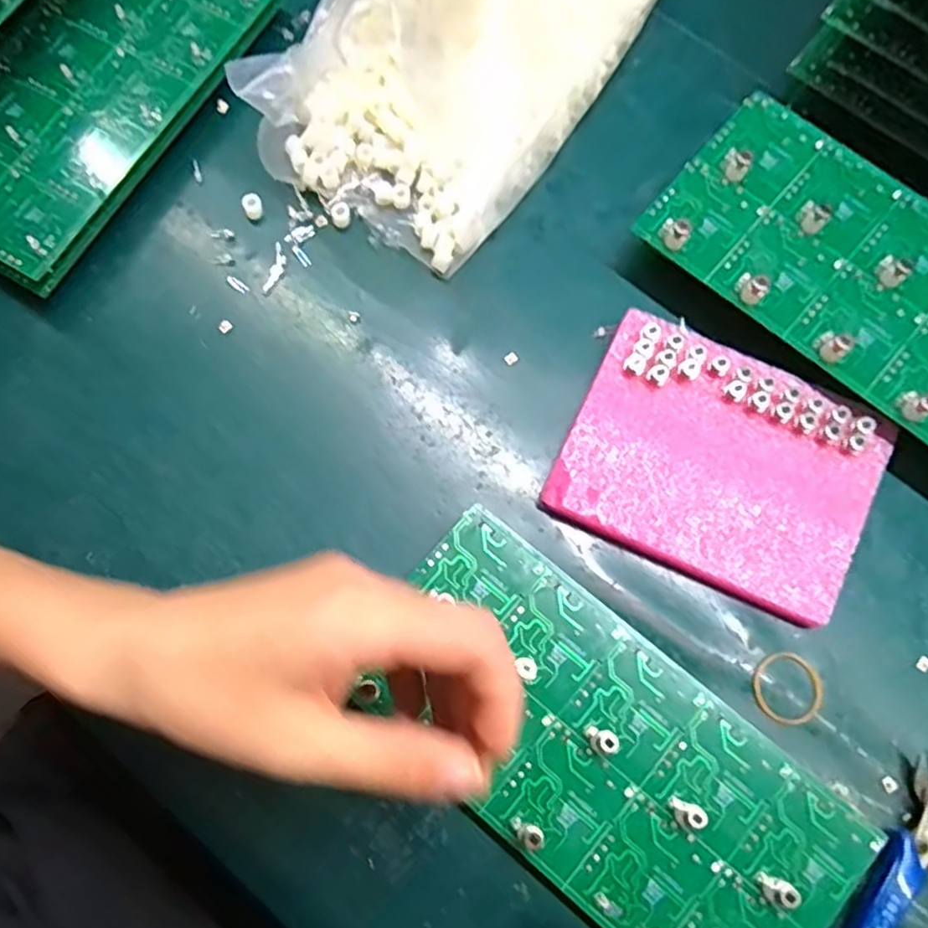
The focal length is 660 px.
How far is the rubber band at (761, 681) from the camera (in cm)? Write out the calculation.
Edges: (786, 651), (786, 727)
Physical size: about 3.4 cm
Size in pixels = 727 - 651 = 76 px
Distance from the camera = focal length * physical size / size in pixels = 660 * 3.4 / 76 = 29.5 cm
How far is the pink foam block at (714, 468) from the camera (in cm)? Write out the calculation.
Edges: (581, 403), (863, 530)
Physical size: about 14.7 cm
Size in pixels = sqrt((863 - 581)^2 + (530 - 403)^2) = 309 px
Distance from the camera = focal length * physical size / size in pixels = 660 * 14.7 / 309 = 31.4 cm
